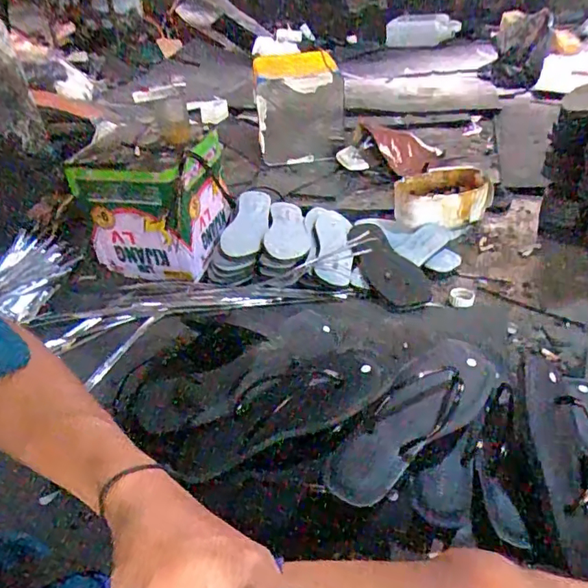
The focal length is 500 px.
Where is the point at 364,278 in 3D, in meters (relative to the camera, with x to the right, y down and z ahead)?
(0.131, -0.030, 0.933)

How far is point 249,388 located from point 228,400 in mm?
33

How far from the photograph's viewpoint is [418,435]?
552 millimetres

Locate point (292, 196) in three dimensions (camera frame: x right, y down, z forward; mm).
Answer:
(-4, -255, 1310)

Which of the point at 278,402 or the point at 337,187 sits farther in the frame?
the point at 337,187

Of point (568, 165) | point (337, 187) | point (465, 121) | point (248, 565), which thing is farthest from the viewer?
point (465, 121)

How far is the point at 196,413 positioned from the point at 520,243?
2.525ft

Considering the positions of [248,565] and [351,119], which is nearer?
[248,565]

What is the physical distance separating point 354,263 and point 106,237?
480 millimetres

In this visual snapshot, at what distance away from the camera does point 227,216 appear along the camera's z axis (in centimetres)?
104.6

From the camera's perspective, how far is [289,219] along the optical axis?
1040mm

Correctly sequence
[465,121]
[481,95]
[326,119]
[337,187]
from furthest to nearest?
1. [481,95]
2. [465,121]
3. [326,119]
4. [337,187]

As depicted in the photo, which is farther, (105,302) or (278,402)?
(105,302)

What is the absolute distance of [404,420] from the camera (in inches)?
22.09

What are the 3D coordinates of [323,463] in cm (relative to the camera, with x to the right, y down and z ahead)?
(3.3, 19.0, 56.2)

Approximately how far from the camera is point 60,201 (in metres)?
0.957

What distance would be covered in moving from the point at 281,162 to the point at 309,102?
17.7 centimetres

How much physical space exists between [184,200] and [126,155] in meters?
0.126

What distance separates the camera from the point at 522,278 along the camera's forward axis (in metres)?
0.965

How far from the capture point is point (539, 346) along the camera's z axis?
819 millimetres

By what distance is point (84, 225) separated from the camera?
952 millimetres

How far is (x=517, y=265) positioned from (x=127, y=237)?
76.7 centimetres

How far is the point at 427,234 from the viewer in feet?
3.344
